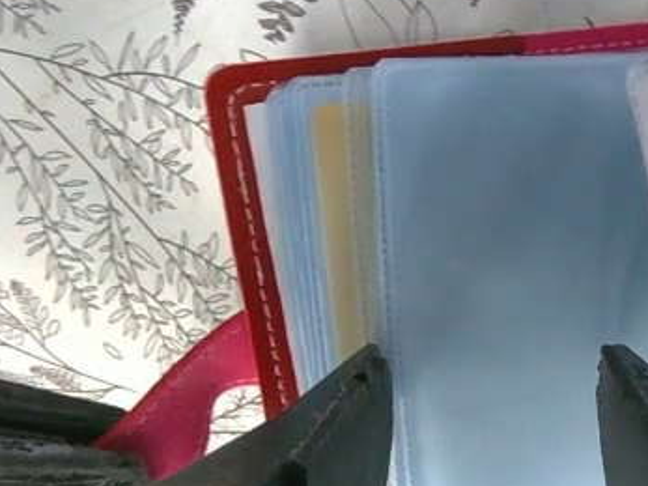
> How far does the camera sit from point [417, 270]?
14.4 centimetres
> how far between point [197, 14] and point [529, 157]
8.6 centimetres
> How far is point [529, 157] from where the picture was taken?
13.9 centimetres
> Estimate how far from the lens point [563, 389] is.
14.8 centimetres
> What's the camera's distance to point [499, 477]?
15.3 centimetres
